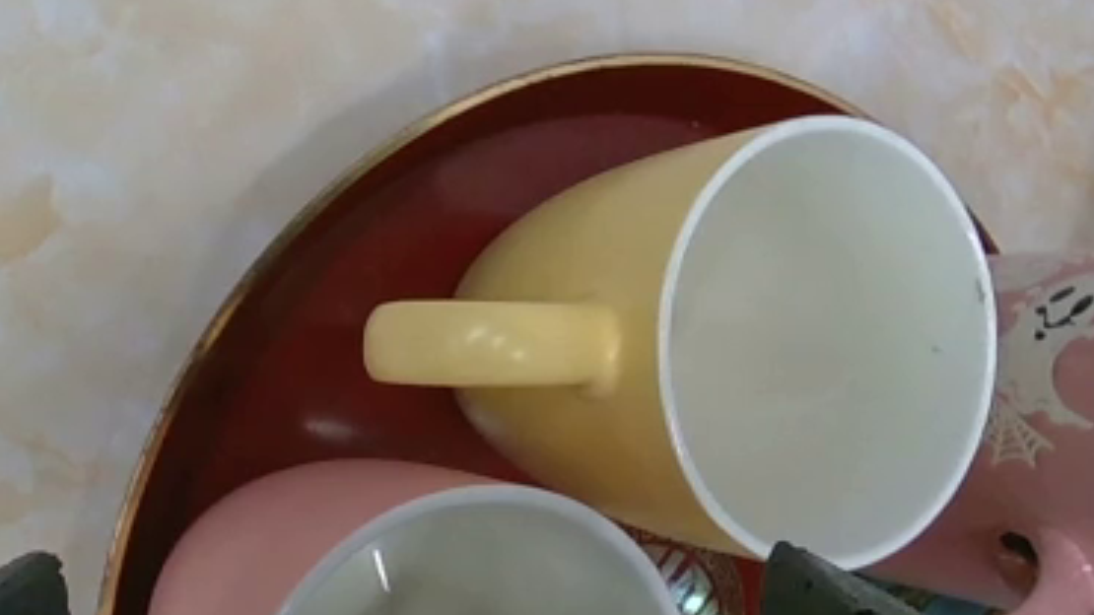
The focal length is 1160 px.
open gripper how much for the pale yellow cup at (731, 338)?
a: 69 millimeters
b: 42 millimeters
a
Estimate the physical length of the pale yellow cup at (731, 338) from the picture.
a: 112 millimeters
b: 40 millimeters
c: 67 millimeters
a
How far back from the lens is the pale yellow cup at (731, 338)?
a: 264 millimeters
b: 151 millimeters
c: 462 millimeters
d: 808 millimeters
a
